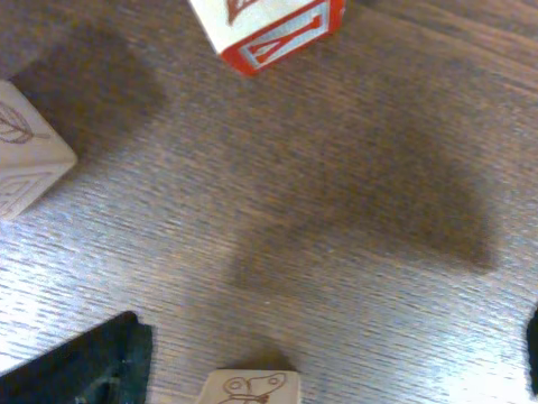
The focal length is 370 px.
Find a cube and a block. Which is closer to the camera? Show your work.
Cube: pixel (232, 386), depth ≈ 11.6 cm
Block: pixel (18, 155), depth ≈ 8.9 cm
Compare the depths: 8.9 < 11.6
Answer: block
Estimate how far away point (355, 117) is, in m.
0.11
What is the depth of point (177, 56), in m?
0.10
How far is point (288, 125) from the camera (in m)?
0.11
